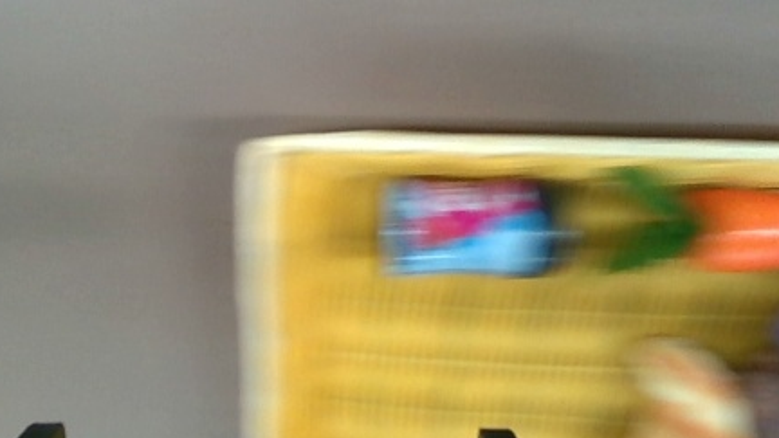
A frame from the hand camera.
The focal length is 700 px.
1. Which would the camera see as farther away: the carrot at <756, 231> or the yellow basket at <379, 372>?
The yellow basket
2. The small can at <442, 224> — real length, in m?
0.077 metres
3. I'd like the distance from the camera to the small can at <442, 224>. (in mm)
312 millimetres
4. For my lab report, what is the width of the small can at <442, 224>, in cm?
4.2 centimetres
